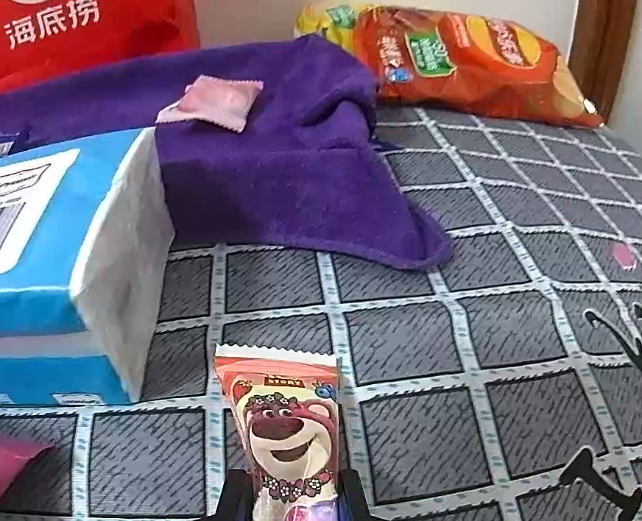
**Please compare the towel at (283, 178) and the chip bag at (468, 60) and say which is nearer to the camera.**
The closer one is the towel.

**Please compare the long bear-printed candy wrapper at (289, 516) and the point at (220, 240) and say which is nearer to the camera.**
The closer one is the long bear-printed candy wrapper at (289, 516).

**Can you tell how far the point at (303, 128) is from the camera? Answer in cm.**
Depth: 25.6 cm.

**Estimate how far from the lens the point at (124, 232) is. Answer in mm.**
Maybe 130 mm.

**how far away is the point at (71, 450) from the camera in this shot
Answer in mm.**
116 mm, roughly.

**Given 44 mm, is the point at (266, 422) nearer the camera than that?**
no

